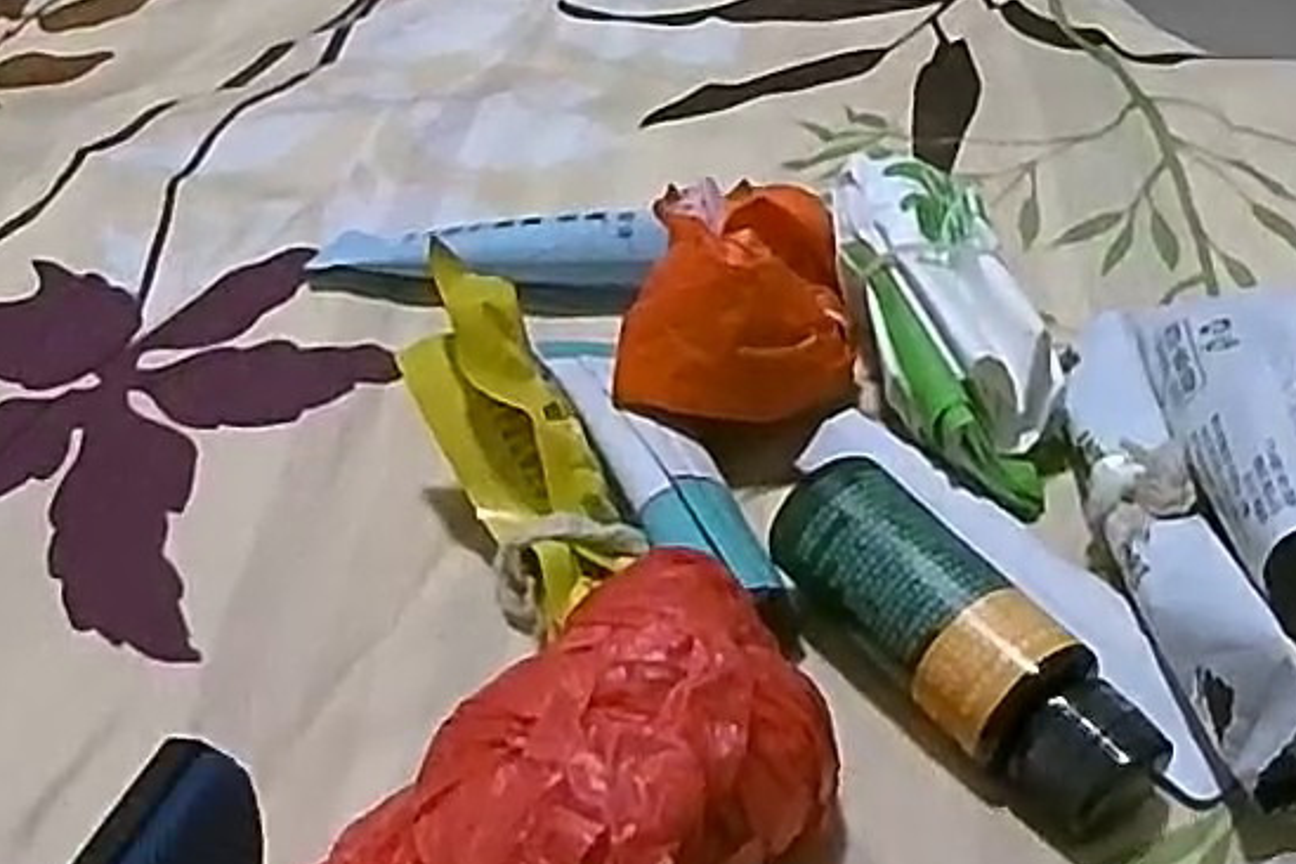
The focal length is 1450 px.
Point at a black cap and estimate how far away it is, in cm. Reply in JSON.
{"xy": [1087, 763], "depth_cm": 19.2}
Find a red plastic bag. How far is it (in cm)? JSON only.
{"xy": [629, 773], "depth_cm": 16.2}
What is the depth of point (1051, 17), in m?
0.449
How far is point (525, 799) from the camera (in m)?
0.160
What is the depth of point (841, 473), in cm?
22.8
